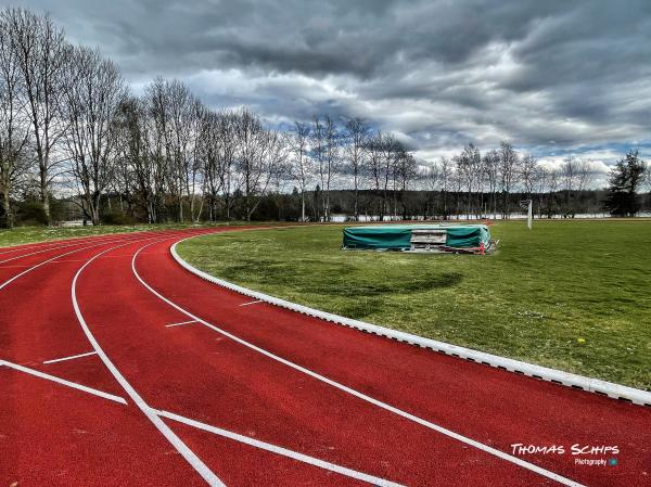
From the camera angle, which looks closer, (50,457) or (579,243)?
(50,457)

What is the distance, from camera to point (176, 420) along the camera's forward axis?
4902 millimetres

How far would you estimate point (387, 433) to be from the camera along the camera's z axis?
177 inches

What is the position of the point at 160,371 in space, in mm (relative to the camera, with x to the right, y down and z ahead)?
(-2876, 2226, 6418)

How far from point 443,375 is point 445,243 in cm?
1641

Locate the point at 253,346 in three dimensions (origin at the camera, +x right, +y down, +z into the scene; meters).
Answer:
(-1.47, 2.10, 7.51)

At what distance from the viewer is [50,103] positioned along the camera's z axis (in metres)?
37.0

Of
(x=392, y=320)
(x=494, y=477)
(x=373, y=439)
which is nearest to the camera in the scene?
(x=494, y=477)

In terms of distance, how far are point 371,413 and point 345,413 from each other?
0.35 metres

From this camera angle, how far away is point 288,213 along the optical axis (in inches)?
3113

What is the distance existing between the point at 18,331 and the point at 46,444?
18.4ft

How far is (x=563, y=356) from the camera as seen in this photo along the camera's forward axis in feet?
21.3

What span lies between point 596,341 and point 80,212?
82314 millimetres

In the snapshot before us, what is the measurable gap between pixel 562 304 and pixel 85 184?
48.2 meters

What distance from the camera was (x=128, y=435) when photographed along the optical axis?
15.1 ft

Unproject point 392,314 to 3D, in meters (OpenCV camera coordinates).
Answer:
(1.69, 1.79, 9.35)

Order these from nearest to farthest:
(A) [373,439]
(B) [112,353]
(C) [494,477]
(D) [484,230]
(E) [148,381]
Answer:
1. (C) [494,477]
2. (A) [373,439]
3. (E) [148,381]
4. (B) [112,353]
5. (D) [484,230]

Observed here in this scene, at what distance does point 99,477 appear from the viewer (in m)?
3.84

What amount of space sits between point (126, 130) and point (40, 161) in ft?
42.9

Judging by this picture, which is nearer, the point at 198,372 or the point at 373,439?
the point at 373,439

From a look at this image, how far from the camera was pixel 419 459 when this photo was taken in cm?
402

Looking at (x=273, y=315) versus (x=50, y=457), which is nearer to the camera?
(x=50, y=457)

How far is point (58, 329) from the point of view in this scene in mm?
8688
